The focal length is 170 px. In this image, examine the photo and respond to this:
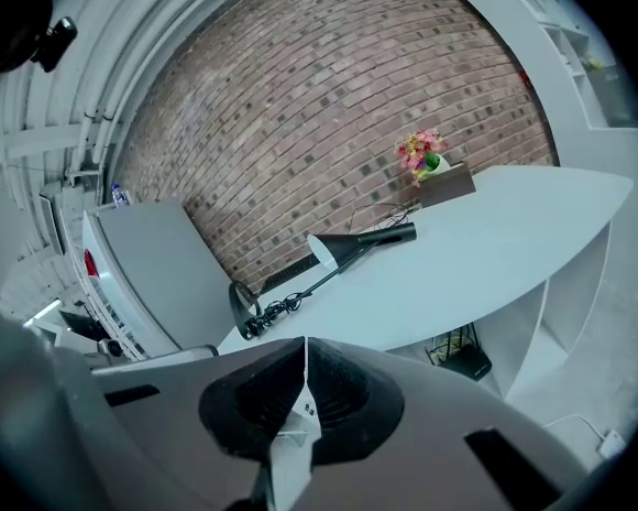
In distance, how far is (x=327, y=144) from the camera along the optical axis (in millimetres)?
644

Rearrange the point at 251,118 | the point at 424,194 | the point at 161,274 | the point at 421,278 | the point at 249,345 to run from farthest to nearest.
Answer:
the point at 251,118 > the point at 161,274 > the point at 424,194 > the point at 249,345 > the point at 421,278

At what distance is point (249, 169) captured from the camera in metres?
0.73

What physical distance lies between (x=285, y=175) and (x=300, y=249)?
0.37 m

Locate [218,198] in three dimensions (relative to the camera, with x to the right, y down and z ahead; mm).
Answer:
(-564, -325, 822)

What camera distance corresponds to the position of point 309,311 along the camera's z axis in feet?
1.28

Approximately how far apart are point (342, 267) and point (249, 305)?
798 mm

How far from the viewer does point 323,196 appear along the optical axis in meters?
0.73

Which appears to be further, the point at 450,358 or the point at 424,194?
the point at 450,358

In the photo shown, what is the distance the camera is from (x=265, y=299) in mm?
657

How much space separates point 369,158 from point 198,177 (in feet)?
3.04

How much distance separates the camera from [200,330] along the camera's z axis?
24.88 inches

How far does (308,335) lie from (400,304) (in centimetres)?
18.5

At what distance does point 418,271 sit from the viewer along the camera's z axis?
300 millimetres

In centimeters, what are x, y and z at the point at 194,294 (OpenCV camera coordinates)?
(-61.4, 19.2, 68.4)

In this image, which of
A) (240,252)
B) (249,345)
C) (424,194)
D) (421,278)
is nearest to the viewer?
(421,278)

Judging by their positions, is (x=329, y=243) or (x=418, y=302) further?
(x=329, y=243)

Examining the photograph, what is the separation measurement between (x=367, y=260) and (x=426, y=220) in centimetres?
22.4

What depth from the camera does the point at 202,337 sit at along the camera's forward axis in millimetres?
625

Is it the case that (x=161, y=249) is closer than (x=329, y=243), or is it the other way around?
(x=329, y=243)

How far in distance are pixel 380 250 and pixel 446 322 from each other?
29.8cm

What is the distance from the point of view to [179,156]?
29.60 inches

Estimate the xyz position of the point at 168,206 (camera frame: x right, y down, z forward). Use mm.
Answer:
(-845, -285, 719)
